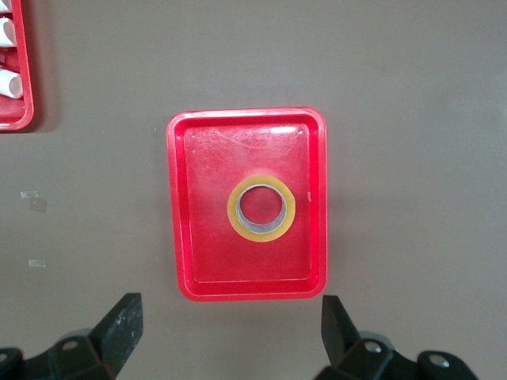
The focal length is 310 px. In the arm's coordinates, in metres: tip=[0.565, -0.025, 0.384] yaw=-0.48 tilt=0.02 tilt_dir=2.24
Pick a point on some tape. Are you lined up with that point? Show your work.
Tape: at (262, 208)
Where the gripper would land: (252, 201)
Offset right in the picture ≈ 0.019 m
Offset up in the picture ≈ -0.014 m
Picture right, in the arm's axes = (cos(yaw), sin(yaw)) = (cos(-0.48), sin(-0.48)) = (0.887, -0.462)
Picture up, in the arm's axes = (-sin(yaw), cos(yaw)) = (0.462, 0.887)
Move = offset right · picture right + offset up · picture up = 0.019 · (0.887, -0.462) + (-0.014) · (0.462, 0.887) = (0.010, -0.021) m
Target = tip + move = (0.565, -0.025) + (0.010, -0.021) = (0.575, -0.046) m
Distance to move = √(0.010² + (-0.021)²) = 0.023 m
Lined up (within 0.02 m)? 0.023 ≥ 0.02, so no
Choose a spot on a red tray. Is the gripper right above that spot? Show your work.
Red tray: at (245, 131)
Where the gripper would land: (252, 201)
Offset right in the picture ≈ -0.008 m
Offset up in the picture ≈ 0.124 m
Picture right, in the arm's axes = (cos(yaw), sin(yaw)) = (cos(-0.48), sin(-0.48)) = (0.887, -0.462)
Picture up, in the arm's axes = (-sin(yaw), cos(yaw)) = (0.462, 0.887)
Move = offset right · picture right + offset up · picture up = -0.008 · (0.887, -0.462) + 0.124 · (0.462, 0.887) = (0.050, 0.114) m
Target = tip + move = (0.565, -0.025) + (0.050, 0.114) = (0.615, 0.089) m
Distance to move = √(0.050² + 0.114²) = 0.124 m
Lined up (within 0.02 m)? 0.124 ≥ 0.02, so no
